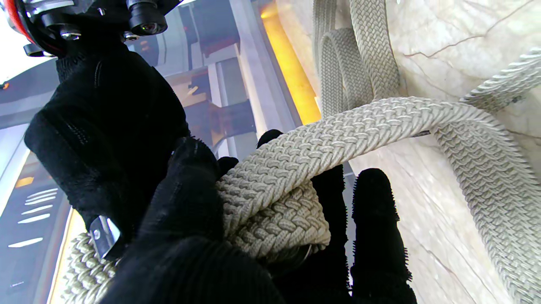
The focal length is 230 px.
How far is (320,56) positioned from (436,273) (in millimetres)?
314

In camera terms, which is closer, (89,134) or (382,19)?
(89,134)

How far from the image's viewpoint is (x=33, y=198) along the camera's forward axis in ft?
1.840

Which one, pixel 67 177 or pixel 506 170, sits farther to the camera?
pixel 506 170

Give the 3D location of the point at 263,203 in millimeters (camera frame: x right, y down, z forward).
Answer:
(0, 15, 80)

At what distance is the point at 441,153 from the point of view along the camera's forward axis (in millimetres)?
199

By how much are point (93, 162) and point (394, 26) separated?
253 millimetres

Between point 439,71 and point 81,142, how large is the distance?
0.236m

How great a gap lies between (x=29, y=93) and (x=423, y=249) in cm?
126.1

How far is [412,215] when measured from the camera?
28.8 cm

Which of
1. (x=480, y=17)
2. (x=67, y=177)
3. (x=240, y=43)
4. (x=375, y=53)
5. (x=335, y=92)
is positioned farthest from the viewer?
(x=240, y=43)

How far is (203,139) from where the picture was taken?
0.586 m

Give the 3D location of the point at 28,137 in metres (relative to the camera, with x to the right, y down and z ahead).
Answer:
(-0.114, -0.011, 0.110)

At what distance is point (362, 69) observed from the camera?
10.88 inches

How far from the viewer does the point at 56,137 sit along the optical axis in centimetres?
10.8

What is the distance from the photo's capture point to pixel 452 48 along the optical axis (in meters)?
0.154

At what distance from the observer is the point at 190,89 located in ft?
2.280
